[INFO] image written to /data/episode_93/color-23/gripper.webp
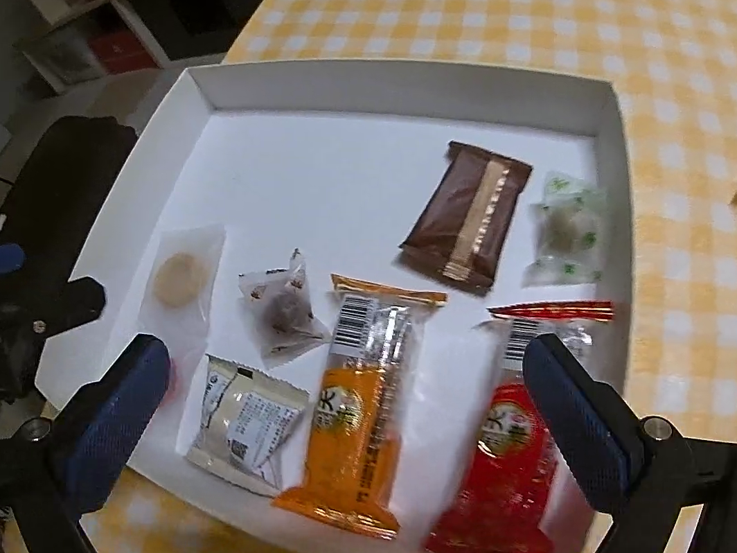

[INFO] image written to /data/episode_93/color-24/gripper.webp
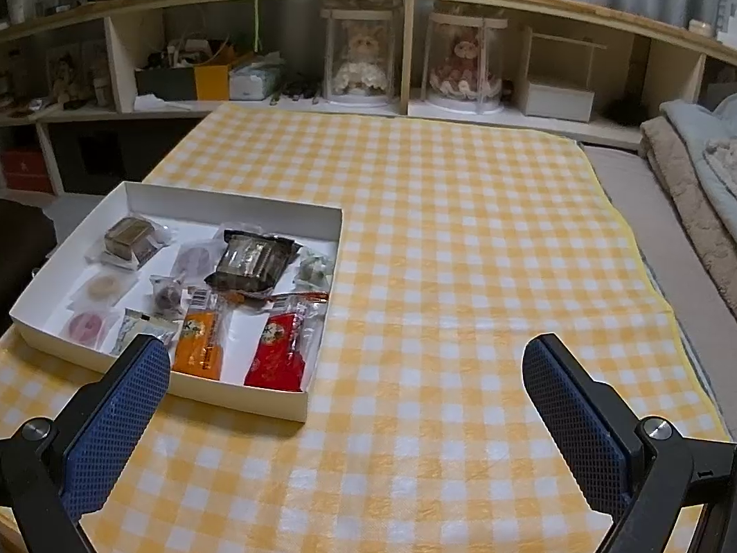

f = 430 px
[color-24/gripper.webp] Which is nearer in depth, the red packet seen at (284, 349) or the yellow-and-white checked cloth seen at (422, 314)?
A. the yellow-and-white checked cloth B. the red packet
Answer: B.
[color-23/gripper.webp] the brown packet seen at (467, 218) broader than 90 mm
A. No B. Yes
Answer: A.
